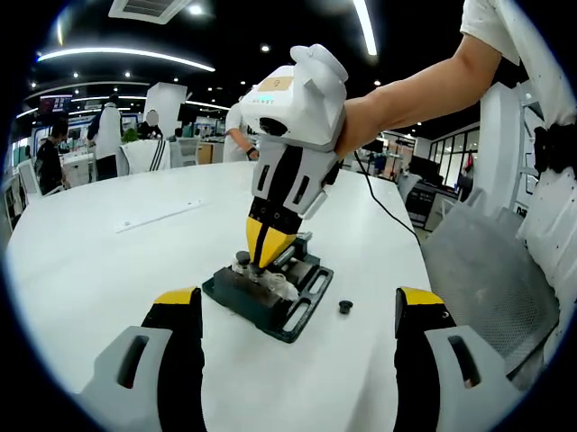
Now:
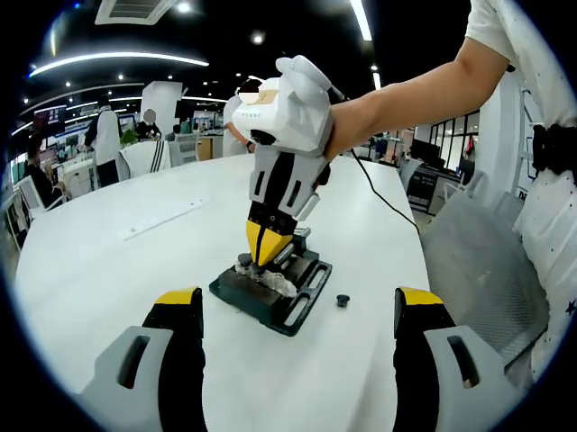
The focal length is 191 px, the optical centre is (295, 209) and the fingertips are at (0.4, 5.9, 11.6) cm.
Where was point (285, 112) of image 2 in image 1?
[300, 99]
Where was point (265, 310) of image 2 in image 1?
[263, 313]
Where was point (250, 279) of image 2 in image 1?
[248, 279]
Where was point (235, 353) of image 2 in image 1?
[228, 358]
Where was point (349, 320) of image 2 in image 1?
[351, 326]
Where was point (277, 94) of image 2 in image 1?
[292, 81]
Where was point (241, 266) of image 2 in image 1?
[238, 265]
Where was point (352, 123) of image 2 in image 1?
[363, 120]
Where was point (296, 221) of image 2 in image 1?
[301, 220]
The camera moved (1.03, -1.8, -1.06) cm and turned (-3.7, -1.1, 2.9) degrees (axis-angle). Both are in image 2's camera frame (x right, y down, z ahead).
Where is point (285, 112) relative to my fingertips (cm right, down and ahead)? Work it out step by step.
In image 1: (300, 99)
Lens distortion: too large to triangulate
Depth by eye ≈ 12.4 cm
Right of the camera ≈ -0.7 cm
Down from the camera ≈ -7.0 cm
Offset = (right, down, depth) - fingertips = (-0.7, -7.0, 12.4) - (0.4, 5.9, 11.6) = (-1.1, -12.9, 0.8) cm
Between the fingers? no
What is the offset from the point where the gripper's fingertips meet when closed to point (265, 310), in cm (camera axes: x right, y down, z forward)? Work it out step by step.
In image 1: (263, 313)
Lens distortion: too large to triangulate
Depth by eye ≈ 19.6 cm
Right of the camera ≈ -3.5 cm
Down from the camera ≈ 11.7 cm
Offset = (right, down, depth) - fingertips = (-3.5, 11.7, 19.6) - (0.4, 5.9, 11.6) = (-3.9, 5.8, 8.0) cm
Between the fingers? no
